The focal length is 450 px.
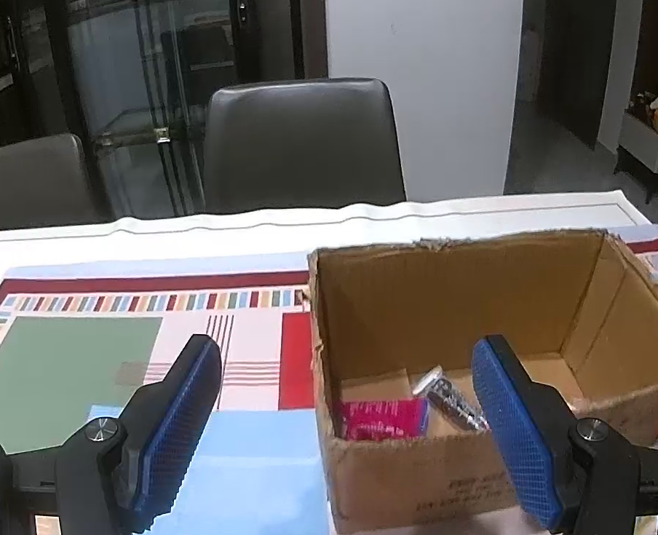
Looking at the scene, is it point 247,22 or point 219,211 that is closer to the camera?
point 219,211

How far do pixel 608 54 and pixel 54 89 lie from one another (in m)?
2.874

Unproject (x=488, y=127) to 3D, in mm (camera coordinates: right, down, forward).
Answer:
(509, -441, 1319)

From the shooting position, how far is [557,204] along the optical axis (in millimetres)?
618

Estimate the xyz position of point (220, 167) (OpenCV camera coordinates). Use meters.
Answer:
(-0.217, -0.195, 0.856)

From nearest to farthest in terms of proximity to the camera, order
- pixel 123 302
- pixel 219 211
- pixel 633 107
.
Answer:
1. pixel 123 302
2. pixel 219 211
3. pixel 633 107

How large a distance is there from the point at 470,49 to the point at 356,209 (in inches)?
33.74

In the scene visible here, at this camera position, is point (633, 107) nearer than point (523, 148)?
Yes

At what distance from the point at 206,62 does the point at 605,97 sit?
91.29 inches

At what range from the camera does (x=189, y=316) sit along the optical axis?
0.475 m

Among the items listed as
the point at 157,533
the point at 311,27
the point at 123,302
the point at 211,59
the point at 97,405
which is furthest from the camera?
the point at 211,59

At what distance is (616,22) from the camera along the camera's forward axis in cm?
191.4

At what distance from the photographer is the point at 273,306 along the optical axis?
1.593 feet

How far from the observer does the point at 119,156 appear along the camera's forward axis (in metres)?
1.491

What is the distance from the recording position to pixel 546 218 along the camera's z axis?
23.23 inches

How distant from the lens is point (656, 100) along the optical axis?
67.92 inches

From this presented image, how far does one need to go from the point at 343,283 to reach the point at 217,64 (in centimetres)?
123.5

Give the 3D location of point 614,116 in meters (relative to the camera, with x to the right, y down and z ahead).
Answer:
(1.689, -0.856, 2.144)

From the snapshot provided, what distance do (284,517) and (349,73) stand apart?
1183 mm

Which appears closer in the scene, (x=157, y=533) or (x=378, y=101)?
(x=157, y=533)

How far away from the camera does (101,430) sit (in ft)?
0.257

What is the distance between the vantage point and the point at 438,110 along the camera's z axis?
128.5cm

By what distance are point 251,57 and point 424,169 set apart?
0.661 m
